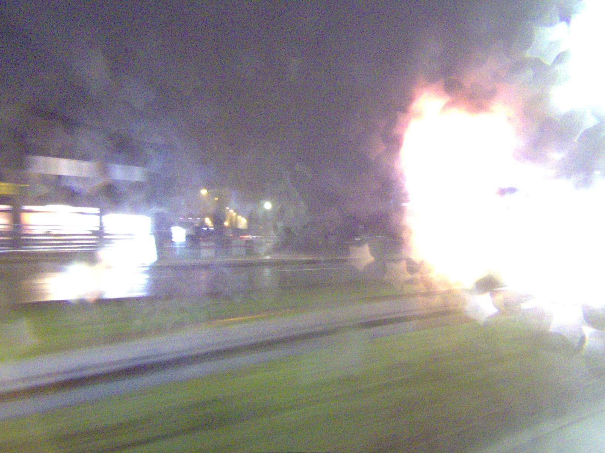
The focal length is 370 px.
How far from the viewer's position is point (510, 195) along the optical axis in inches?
1920

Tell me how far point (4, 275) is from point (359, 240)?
1895 inches

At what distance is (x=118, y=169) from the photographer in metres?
24.9

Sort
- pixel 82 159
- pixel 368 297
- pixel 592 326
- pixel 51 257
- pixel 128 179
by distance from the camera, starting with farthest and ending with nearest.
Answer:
pixel 128 179 > pixel 82 159 > pixel 51 257 > pixel 368 297 > pixel 592 326

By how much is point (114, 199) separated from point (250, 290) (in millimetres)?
20777

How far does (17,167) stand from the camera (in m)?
21.3

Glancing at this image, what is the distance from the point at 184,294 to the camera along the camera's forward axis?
7.00 m

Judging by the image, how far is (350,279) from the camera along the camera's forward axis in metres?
8.99

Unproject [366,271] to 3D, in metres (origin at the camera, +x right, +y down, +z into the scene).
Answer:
(2.05, 1.40, 11.96)

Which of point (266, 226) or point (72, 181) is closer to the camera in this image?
point (72, 181)

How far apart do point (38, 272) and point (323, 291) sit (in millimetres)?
7926

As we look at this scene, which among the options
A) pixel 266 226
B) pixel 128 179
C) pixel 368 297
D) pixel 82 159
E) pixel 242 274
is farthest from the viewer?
pixel 266 226

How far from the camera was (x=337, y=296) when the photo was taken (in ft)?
24.6

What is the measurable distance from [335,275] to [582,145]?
35.4ft

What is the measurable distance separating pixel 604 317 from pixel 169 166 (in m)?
26.2

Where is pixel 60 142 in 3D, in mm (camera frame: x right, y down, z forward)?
(-14878, -4958, 22699)

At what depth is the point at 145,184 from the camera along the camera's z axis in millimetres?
25917

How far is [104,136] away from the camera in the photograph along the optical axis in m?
24.2

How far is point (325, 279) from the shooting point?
8.93m

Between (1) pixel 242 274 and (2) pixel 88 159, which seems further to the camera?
(2) pixel 88 159

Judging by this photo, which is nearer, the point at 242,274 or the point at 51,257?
the point at 242,274

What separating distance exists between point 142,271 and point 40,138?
1707cm

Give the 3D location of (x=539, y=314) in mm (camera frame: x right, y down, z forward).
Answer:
(3817, 1373, 6060)
